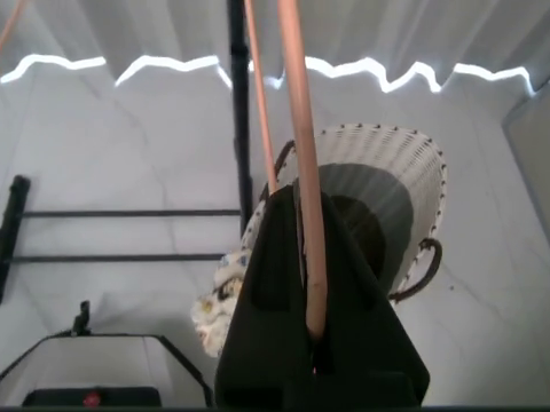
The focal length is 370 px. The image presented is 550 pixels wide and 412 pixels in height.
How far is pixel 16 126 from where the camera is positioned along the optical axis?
4.057ft

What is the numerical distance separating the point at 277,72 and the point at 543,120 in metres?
0.90

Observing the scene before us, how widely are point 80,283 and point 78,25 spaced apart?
2.754ft

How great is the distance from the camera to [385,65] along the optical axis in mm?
1373

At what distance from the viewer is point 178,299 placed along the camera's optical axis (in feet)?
3.45

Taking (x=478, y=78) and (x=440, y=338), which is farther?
(x=478, y=78)

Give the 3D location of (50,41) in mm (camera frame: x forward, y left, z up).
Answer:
(1253, 779, 572)

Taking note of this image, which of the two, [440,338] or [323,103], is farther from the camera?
[323,103]

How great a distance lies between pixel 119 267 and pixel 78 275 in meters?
0.12

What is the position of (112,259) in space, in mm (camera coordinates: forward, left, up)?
(1076, 479, -157)

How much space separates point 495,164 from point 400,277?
84.6 centimetres

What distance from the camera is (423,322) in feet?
3.49

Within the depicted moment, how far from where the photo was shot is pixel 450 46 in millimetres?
1270

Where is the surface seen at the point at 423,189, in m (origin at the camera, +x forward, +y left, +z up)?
(0.814, -0.323, 0.036)

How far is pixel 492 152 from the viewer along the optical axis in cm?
130.1

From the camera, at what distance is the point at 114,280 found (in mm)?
1059

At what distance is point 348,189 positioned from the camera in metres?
0.99

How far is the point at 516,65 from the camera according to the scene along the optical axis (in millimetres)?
1414

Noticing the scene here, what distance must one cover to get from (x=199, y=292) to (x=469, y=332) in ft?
2.56

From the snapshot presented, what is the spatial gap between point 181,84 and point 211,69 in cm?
12.6
